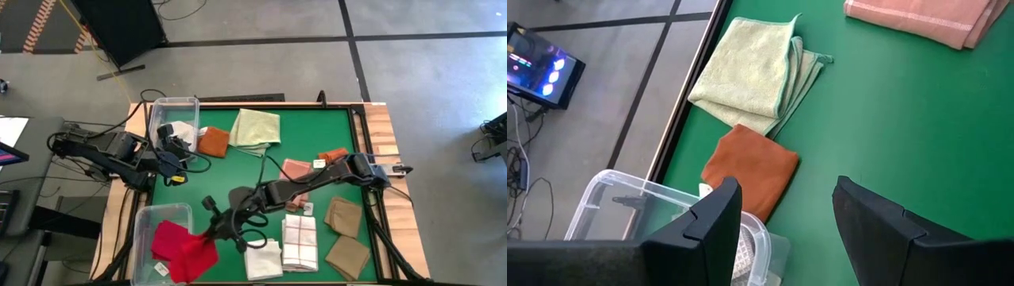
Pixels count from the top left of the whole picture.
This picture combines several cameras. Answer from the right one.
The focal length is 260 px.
Of the folded rust-orange towel at 750,169 and the folded pale green towel at 747,75, the one closer to the gripper's fingertips is the folded rust-orange towel.
